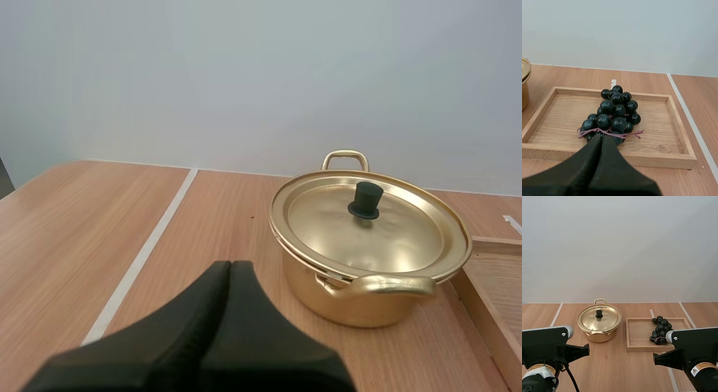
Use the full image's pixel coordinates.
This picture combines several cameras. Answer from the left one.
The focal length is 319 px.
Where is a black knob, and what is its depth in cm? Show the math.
Location: (366, 199)
Endpoints: (361, 218), (369, 182)
Span in the image = √((369 - 361)² + (218 - 182)²) = 37 px
Actual span ≈ 3.2 cm
Depth = focal length × actual span / span in the image = 319 × 3.2 / 37 = 27.6 cm
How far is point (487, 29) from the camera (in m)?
0.38
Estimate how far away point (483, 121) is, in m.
0.43
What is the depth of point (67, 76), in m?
0.45
